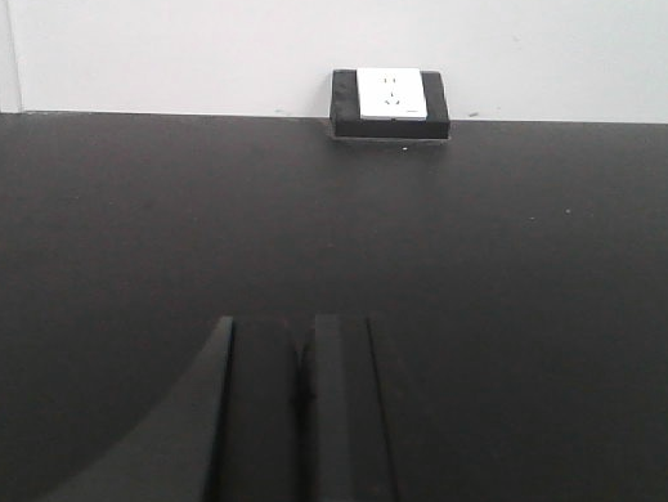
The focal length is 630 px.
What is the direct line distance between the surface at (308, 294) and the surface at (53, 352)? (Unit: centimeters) Around 17.7 centimeters, point to point.
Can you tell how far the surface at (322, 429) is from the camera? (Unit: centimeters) The depth is 8.9 centimeters.
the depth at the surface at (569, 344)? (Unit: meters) It's 0.439 meters away.
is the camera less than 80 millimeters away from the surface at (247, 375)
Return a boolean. False
